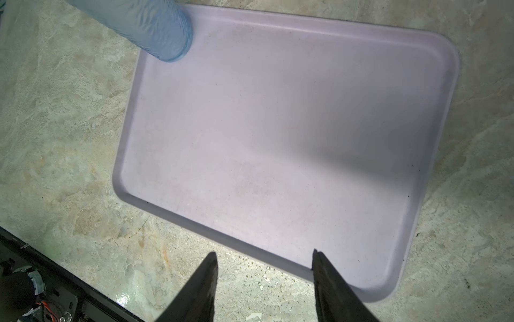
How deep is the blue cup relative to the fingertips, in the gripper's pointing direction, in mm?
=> 170 millimeters
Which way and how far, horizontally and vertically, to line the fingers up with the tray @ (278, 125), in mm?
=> 21 millimeters right; 21 millimeters up
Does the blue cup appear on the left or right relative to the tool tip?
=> left
